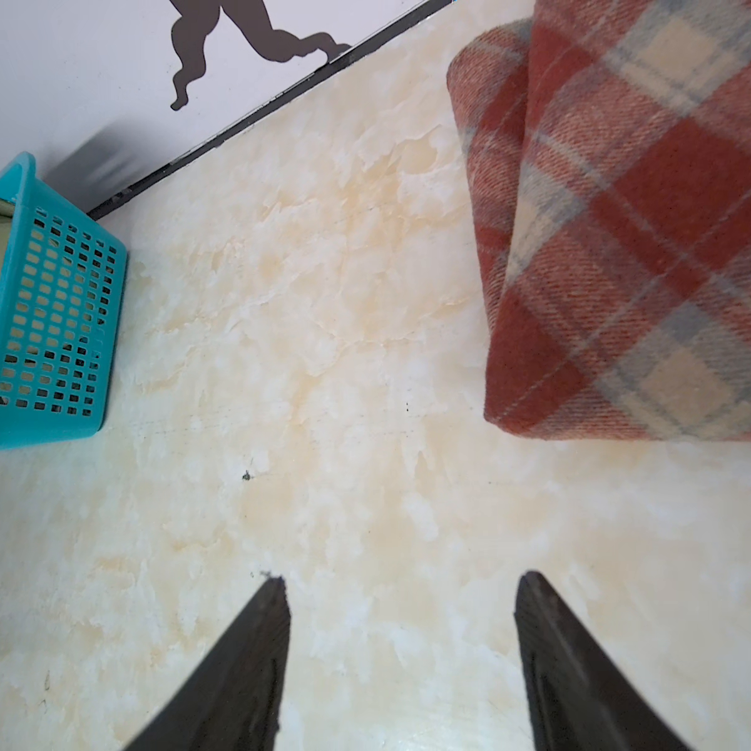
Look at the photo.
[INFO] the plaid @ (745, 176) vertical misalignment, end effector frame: 7.4 centimetres up
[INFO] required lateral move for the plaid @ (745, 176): Right
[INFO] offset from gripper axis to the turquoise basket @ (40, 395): 30.7 centimetres left and 10.2 centimetres down
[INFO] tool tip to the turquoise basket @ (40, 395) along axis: 25.1 centimetres
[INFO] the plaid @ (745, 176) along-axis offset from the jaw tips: 9.7 centimetres
